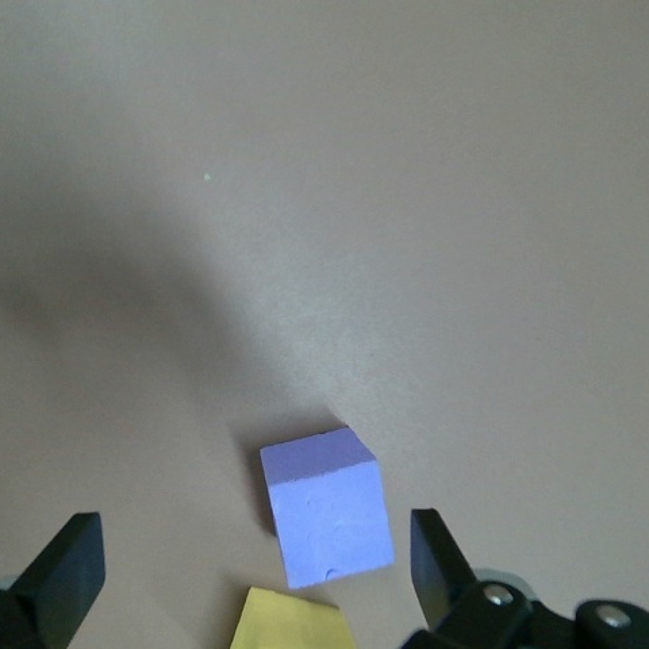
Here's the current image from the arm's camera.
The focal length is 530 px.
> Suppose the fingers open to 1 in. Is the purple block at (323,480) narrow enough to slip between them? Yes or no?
no
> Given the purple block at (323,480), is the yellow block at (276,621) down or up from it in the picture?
down
